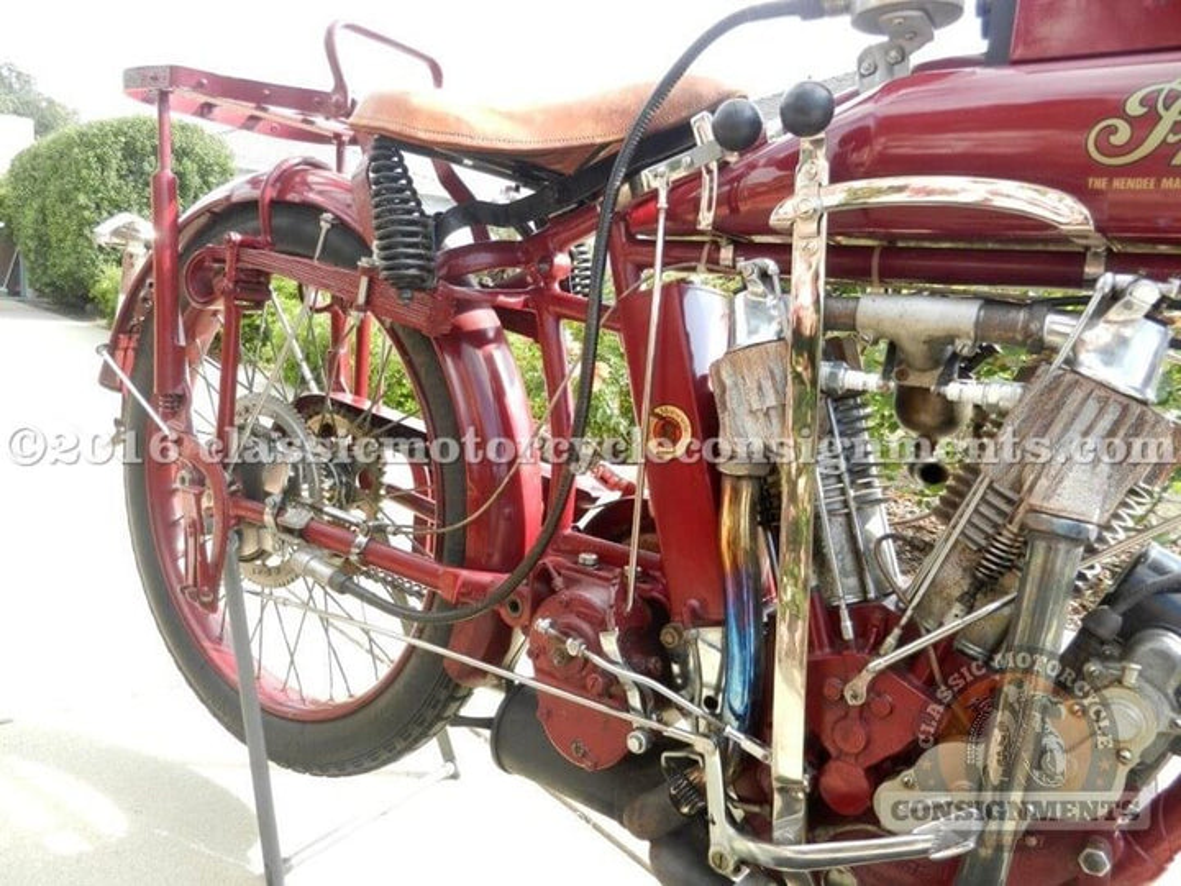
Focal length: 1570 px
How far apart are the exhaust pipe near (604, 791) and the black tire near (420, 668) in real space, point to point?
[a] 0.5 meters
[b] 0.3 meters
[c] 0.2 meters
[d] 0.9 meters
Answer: b
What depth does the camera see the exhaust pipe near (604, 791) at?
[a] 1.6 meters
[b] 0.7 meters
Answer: a
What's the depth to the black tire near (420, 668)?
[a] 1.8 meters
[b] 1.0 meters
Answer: a
